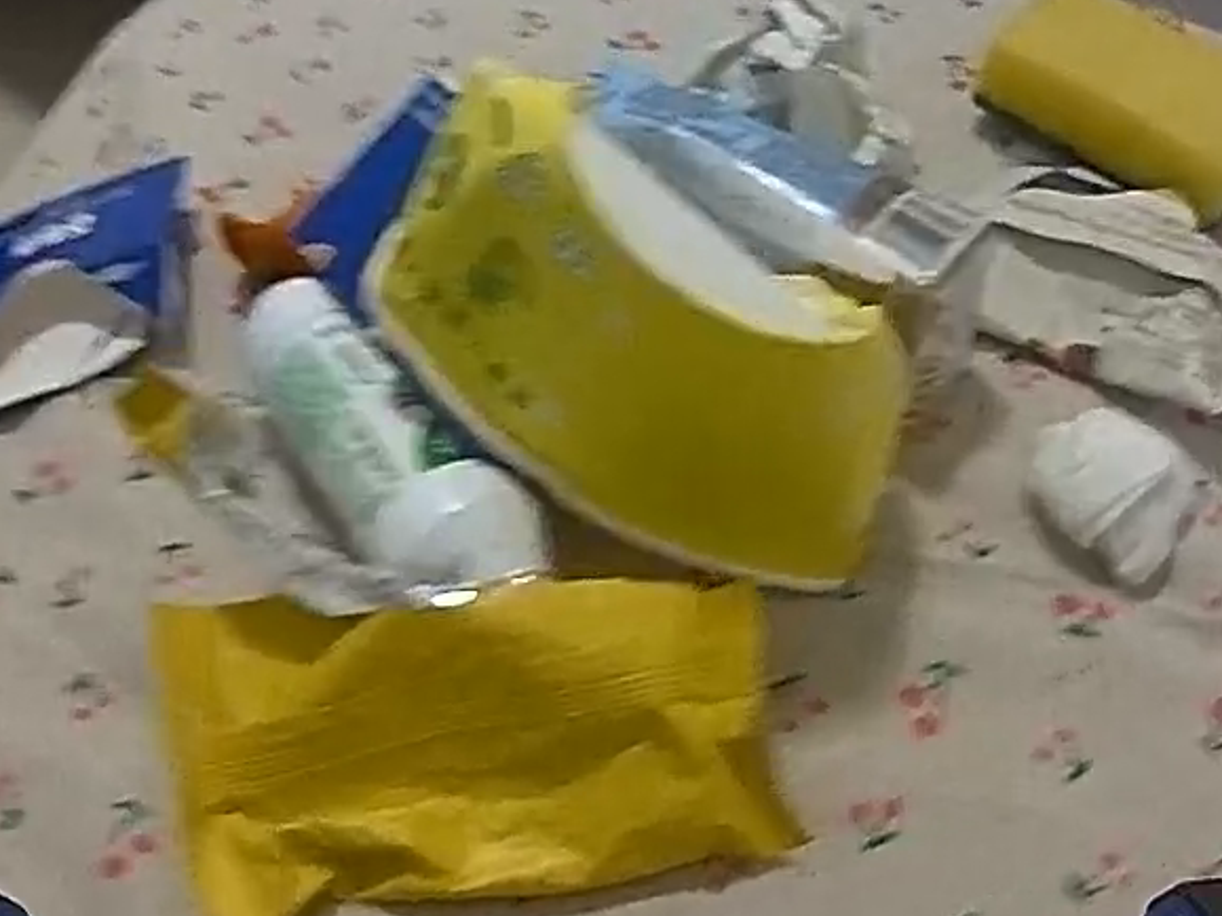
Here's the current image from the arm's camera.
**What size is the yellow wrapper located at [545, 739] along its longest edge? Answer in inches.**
4.7 in

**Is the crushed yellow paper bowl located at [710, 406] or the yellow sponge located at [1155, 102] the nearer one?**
The crushed yellow paper bowl

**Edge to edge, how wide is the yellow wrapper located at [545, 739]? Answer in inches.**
2.3 in

